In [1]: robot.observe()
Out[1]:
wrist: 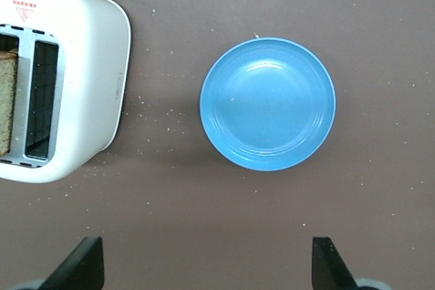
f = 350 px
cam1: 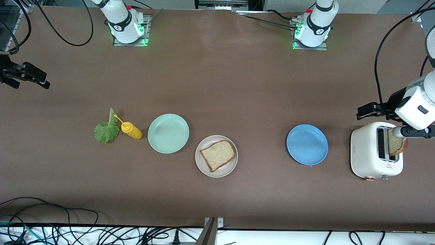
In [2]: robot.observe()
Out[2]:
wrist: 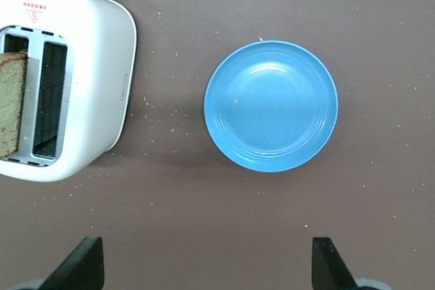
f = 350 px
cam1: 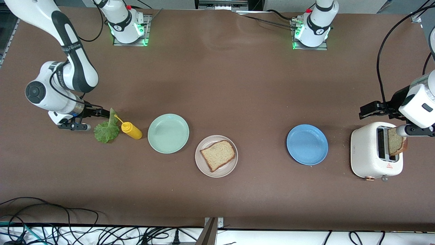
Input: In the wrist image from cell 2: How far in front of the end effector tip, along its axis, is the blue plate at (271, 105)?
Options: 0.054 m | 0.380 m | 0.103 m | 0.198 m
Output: 0.380 m
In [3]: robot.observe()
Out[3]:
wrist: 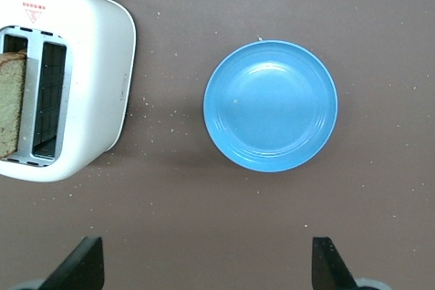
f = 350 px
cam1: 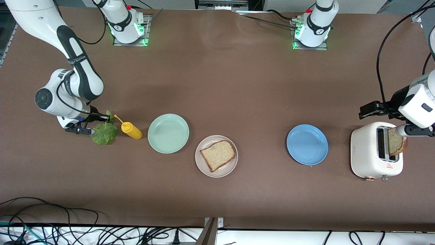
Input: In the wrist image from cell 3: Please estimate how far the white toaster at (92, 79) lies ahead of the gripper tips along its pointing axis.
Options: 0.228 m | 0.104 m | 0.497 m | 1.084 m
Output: 0.228 m
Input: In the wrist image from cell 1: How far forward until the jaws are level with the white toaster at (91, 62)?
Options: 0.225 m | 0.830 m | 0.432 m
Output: 0.225 m
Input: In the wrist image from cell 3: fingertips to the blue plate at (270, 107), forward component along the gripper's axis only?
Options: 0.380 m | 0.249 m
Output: 0.380 m
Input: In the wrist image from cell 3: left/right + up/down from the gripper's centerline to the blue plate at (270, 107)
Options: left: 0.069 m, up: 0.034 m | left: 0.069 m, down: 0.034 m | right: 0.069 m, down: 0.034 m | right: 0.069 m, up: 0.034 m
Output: right: 0.069 m, up: 0.034 m
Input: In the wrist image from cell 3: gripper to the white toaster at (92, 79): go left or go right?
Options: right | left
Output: left
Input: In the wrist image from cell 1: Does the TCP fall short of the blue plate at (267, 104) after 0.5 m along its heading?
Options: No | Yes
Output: No
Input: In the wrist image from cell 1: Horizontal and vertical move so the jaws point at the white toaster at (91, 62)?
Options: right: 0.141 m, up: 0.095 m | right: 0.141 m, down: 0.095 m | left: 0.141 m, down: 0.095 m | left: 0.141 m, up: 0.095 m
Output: left: 0.141 m, up: 0.095 m
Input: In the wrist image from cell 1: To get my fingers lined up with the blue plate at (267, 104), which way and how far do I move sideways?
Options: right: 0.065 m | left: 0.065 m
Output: right: 0.065 m
